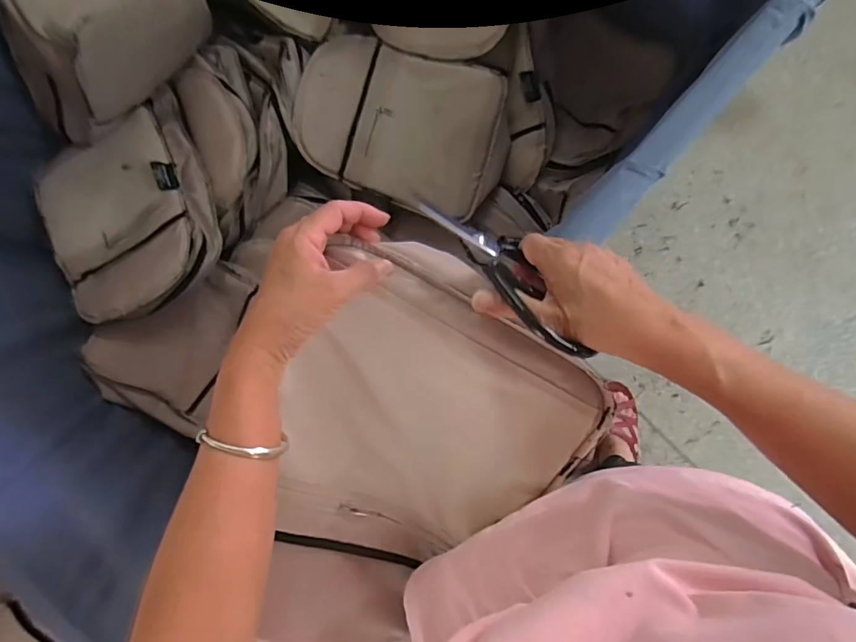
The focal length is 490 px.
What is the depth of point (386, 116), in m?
0.878
